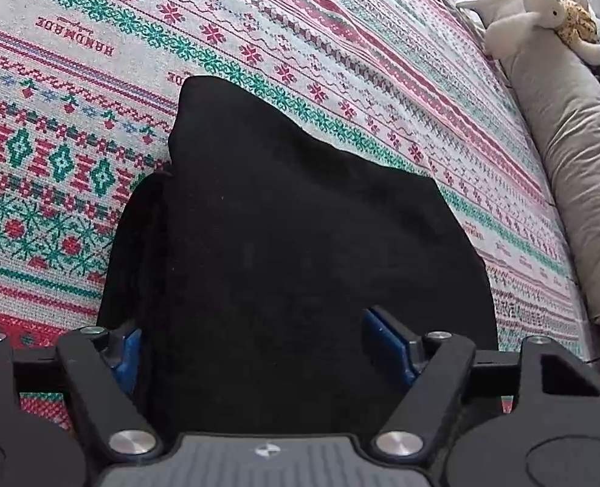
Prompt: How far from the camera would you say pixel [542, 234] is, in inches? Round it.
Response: 23 inches

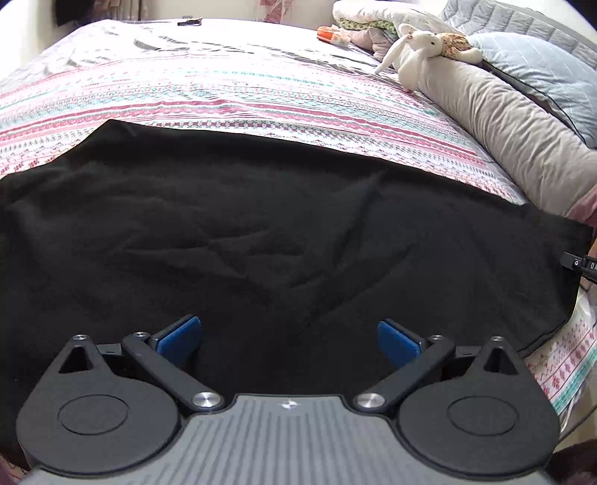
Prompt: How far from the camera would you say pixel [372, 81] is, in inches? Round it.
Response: 23 inches

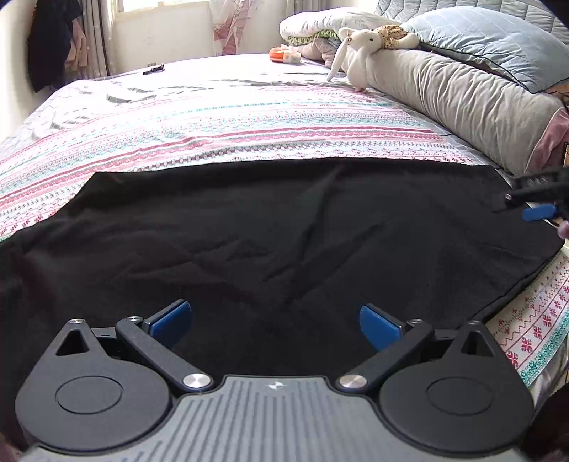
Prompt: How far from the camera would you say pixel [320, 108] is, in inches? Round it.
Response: 20 inches

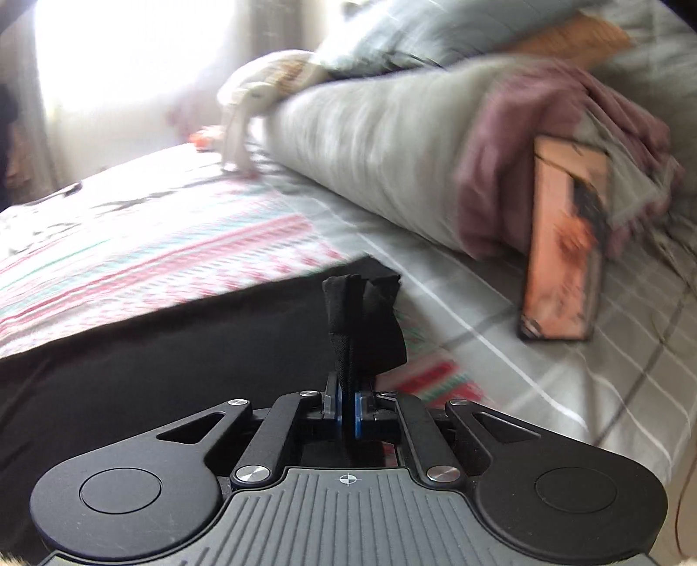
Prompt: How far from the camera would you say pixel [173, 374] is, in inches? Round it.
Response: 8 inches

